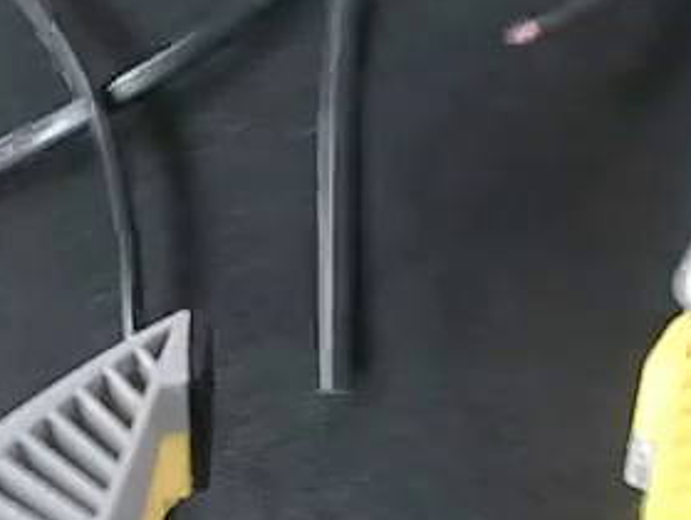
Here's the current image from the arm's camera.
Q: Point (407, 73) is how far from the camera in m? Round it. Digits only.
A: 0.19
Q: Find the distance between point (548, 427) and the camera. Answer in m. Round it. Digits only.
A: 0.18
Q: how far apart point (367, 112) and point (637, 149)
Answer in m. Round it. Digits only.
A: 0.05
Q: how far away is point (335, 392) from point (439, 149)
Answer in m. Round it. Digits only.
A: 0.05
